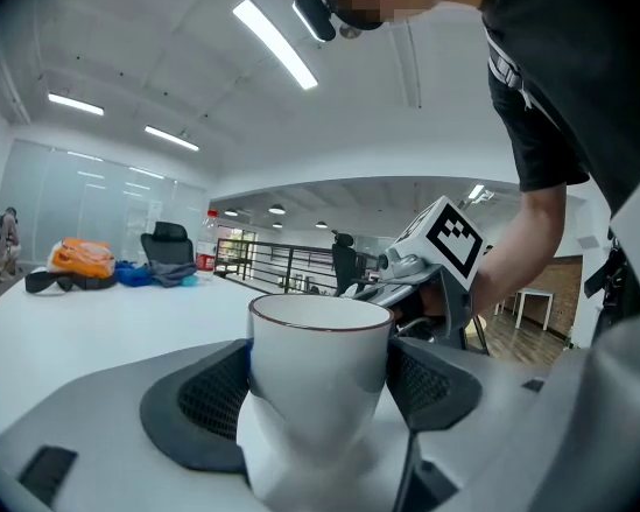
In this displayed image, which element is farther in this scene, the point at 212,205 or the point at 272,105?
the point at 212,205

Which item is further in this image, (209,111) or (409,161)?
(209,111)

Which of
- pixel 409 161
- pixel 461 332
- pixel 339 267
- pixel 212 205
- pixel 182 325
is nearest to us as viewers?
pixel 461 332

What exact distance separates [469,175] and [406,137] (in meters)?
1.117

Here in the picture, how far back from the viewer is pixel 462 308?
4.77 inches

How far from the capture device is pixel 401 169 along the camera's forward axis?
2.318 m

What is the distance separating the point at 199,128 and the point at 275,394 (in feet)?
18.616

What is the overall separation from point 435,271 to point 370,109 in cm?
369.6

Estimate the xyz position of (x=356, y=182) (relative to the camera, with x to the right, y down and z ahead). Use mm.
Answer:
(607, -1240, 2803)

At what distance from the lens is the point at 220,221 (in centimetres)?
511.5

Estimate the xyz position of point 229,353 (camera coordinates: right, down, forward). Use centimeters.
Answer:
(-3.7, 4.0, 6.2)

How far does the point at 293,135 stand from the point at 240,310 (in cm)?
401.9

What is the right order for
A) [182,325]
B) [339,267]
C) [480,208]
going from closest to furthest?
[182,325], [339,267], [480,208]

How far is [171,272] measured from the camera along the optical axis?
0.397 meters

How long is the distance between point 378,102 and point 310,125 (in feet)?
4.578

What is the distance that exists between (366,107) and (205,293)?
3723 mm

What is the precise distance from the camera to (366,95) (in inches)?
95.11

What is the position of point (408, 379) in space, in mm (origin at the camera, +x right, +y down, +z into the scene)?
(38, 54, 63)

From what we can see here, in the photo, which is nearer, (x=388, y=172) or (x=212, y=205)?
(x=388, y=172)

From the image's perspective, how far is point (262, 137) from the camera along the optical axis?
3.764 m

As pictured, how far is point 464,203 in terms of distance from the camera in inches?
154.96

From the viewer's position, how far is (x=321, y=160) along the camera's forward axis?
298.1 centimetres

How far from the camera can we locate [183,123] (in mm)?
3133
